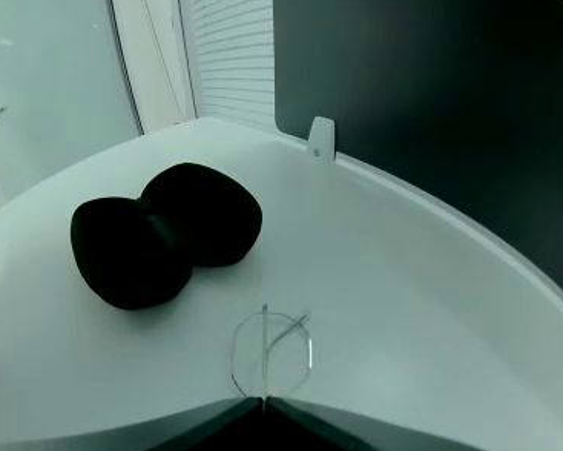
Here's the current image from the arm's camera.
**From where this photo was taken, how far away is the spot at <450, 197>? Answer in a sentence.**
The photo places the spot at <450, 197> at a depth of 228 millimeters.

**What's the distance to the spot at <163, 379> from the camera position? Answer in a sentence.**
In this image, the depth of the spot at <163, 379> is roughly 93 millimeters.

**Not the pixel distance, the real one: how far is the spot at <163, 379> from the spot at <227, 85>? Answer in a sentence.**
The segment joining the spot at <163, 379> and the spot at <227, 85> has a length of 540 millimeters.

